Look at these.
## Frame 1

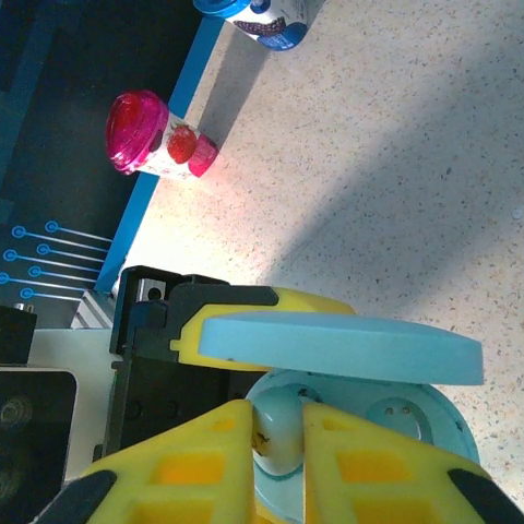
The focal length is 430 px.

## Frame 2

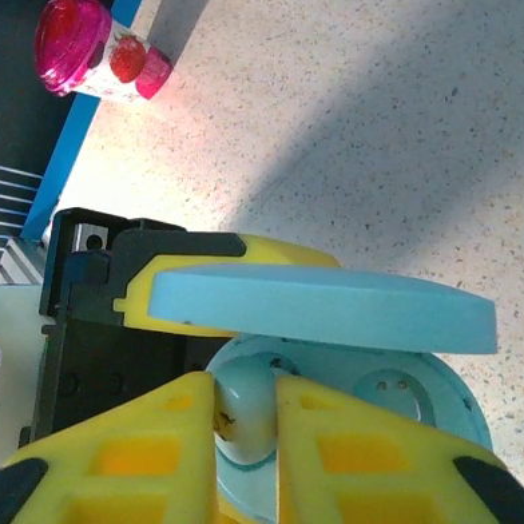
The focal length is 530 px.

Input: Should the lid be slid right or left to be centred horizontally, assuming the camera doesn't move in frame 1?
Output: right
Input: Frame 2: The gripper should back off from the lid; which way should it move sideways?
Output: right
